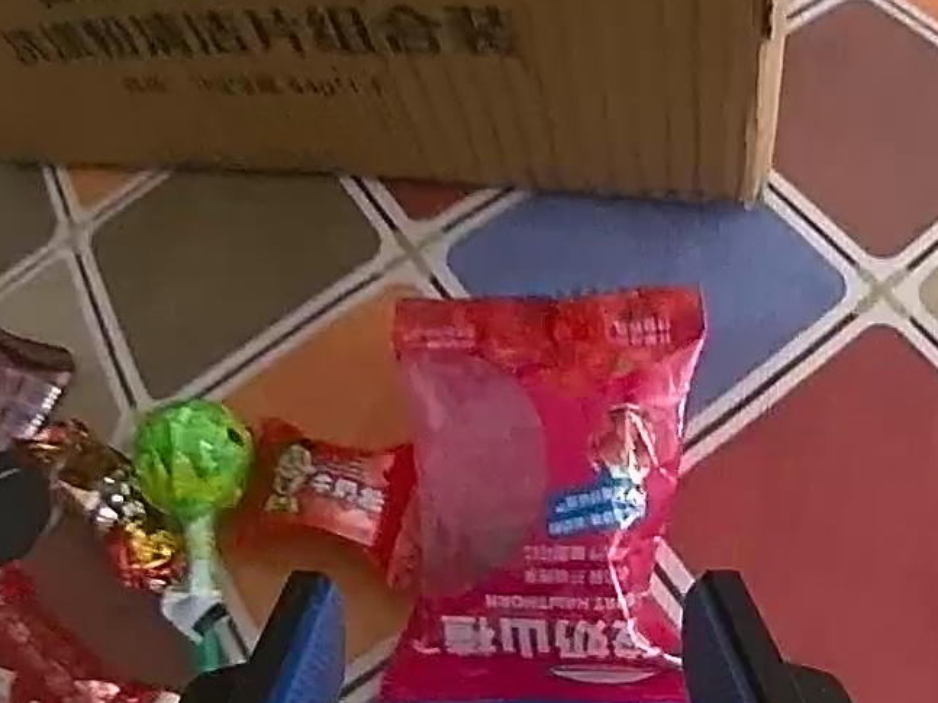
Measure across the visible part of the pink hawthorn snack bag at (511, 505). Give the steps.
True size ≈ 4.2 cm
Endpoints: (414, 502), (668, 510)
Apparent size = √((668 − 414)² + (510 − 502)²) = 254 px
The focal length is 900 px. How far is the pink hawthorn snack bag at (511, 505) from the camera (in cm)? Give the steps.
Distance = focal length × true size ÷ apparent size = 900 × 4.2 ÷ 254 = 14.9 cm
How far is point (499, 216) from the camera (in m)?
0.207
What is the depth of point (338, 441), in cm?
18.5
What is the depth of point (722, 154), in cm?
17.7
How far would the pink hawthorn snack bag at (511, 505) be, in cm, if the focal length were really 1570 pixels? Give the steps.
Distance = focal length × true size ÷ apparent size = 1570 × 4.2 ÷ 254 = 26.0 cm
